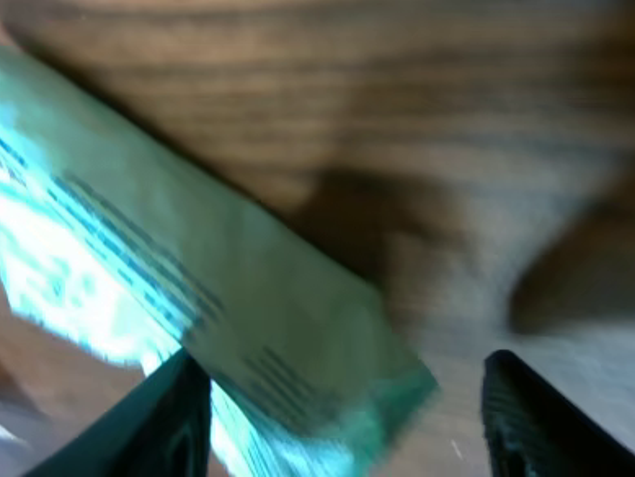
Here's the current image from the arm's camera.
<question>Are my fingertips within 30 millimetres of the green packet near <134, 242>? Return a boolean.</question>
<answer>False</answer>
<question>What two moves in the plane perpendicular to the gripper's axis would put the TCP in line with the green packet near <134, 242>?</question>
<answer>Left: 42 millimetres; up: 20 millimetres</answer>
